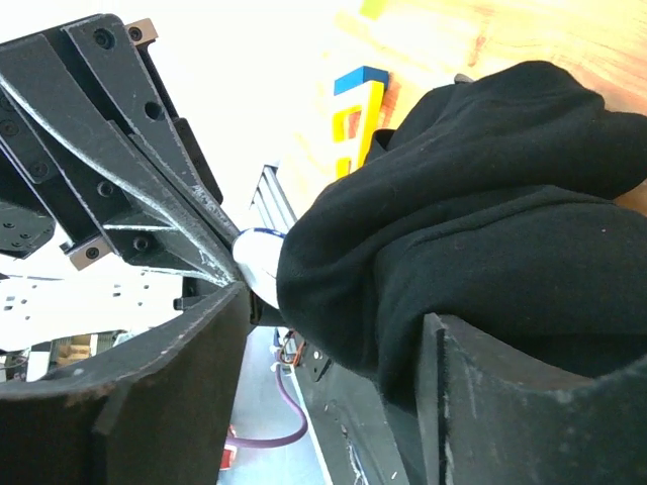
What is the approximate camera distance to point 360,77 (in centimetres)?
44.5

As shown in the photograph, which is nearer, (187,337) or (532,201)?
(187,337)

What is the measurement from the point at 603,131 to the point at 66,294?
47.1 cm

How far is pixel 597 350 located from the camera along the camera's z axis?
0.450 feet

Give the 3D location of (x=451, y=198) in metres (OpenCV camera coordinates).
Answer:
(0.044, -0.015, 0.149)

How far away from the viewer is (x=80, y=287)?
0.448 metres

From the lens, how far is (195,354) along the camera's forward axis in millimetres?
97

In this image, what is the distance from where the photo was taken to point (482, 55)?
33.8 centimetres

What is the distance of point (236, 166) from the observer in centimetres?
75.2

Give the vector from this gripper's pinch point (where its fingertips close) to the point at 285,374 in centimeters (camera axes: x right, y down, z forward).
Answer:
(-5.0, 15.4, 41.6)

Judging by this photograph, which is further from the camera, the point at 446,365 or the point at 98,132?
the point at 98,132

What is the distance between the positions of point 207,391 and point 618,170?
19.8 centimetres

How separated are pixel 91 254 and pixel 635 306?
8.79 inches

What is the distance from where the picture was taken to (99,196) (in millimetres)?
191

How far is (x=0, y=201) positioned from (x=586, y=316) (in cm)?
30.4

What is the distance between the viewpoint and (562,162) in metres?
0.171

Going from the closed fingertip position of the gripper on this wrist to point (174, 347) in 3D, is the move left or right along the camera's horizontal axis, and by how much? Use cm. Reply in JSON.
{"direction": "left", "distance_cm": 3.2}

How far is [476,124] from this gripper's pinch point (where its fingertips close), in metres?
0.097

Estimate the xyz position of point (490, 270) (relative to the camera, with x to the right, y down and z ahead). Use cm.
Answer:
(4.9, 0.8, 12.5)

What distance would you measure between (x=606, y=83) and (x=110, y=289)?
17.95 inches

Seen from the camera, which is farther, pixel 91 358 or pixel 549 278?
pixel 549 278

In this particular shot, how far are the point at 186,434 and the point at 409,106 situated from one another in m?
0.383

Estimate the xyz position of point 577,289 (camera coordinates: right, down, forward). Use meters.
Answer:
(0.079, 0.015, 0.131)

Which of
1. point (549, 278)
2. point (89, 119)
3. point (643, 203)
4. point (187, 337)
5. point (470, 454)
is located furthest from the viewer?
point (643, 203)

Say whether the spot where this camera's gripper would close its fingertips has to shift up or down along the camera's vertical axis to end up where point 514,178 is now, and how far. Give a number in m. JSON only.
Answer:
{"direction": "up", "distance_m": 0.041}

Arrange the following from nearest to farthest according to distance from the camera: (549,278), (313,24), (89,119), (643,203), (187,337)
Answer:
1. (187,337)
2. (549,278)
3. (89,119)
4. (643,203)
5. (313,24)

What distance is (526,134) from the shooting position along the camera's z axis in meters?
0.172
